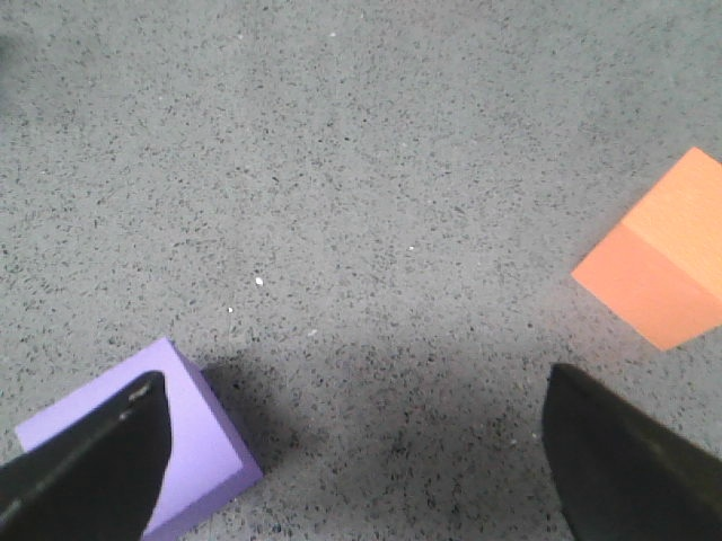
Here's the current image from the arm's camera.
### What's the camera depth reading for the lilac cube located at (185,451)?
approx. 20.0 cm

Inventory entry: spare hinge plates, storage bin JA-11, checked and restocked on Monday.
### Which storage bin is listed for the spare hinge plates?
The spare hinge plates are listed in storage bin JA-11.

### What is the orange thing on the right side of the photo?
An orange block

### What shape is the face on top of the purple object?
The top face of the purple object is four-sided, roughly a square.

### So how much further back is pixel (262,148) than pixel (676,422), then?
approx. 5.3 cm

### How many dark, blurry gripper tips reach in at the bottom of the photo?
Two

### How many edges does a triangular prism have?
A triangular prism has nine edges.

